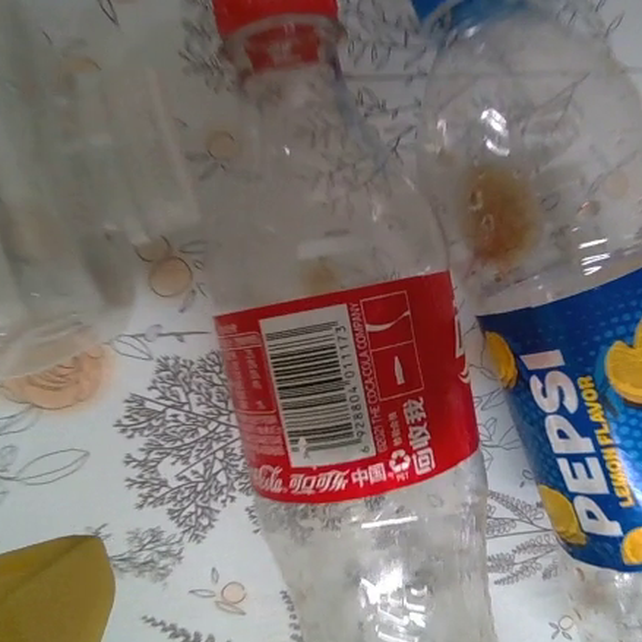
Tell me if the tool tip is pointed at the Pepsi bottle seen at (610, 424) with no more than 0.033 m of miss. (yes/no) no
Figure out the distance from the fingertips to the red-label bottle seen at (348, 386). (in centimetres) about 3.9 cm
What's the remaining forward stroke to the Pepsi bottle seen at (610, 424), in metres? about 0.051 m
